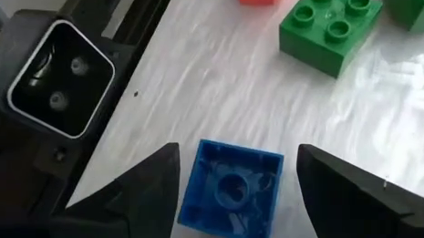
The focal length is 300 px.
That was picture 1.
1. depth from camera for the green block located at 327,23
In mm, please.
about 125 mm
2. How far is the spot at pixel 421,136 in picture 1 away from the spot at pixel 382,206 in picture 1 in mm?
about 75 mm
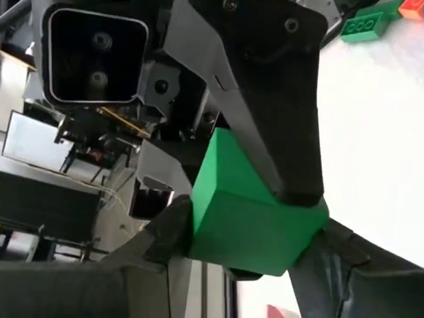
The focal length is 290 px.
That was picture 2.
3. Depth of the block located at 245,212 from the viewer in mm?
about 74 mm
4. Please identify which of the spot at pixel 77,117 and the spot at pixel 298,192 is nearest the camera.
the spot at pixel 298,192
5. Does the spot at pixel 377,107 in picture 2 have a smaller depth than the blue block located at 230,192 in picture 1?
no
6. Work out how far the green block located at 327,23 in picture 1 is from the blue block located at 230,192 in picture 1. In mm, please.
about 82 mm
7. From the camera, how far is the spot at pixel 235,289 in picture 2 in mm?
about 494 mm
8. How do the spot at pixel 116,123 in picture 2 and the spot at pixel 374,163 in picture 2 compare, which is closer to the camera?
the spot at pixel 374,163 in picture 2
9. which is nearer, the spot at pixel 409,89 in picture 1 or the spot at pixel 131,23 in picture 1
the spot at pixel 409,89 in picture 1
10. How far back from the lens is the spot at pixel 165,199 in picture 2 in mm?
about 188 mm
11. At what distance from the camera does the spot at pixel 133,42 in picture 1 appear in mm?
about 167 mm
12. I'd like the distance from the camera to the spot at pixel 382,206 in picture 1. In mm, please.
about 63 mm
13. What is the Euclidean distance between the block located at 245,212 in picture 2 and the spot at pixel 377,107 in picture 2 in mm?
about 405 mm
